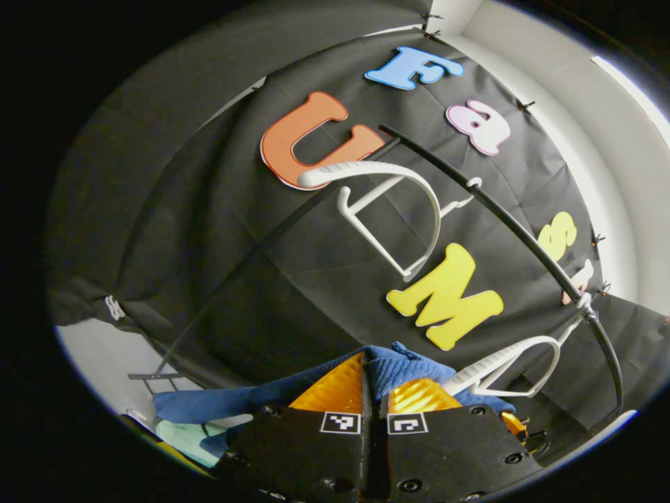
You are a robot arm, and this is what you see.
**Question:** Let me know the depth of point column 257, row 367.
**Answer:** 70.1 cm

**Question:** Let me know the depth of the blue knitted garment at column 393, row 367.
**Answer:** 10.4 cm

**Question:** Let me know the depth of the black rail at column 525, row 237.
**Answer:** 19.6 cm

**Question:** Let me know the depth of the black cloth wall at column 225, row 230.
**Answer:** 59.2 cm

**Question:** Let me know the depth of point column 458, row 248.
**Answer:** 52.1 cm

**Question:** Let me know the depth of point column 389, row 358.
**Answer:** 11.3 cm

